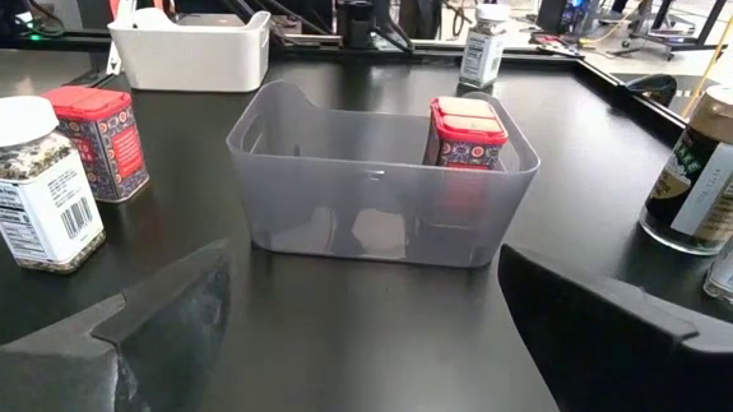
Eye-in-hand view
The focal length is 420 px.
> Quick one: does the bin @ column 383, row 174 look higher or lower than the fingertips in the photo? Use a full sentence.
The bin @ column 383, row 174 is higher in the photo.
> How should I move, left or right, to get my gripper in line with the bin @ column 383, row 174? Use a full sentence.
With respect to the fingers, the bin @ column 383, row 174 is located on the right.
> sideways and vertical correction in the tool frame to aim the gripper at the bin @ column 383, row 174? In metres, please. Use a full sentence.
To center the bin @ column 383, row 174 on the tool axis, the gripper moves 0.021 m to the right and 0.028 m down.
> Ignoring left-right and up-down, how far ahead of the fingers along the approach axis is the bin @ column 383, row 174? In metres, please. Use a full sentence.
The gripper's remaining advance to be level with the bin @ column 383, row 174 is 0.149 m.
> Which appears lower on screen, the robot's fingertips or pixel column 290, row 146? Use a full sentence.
The robot's fingertips are lower in the photo.
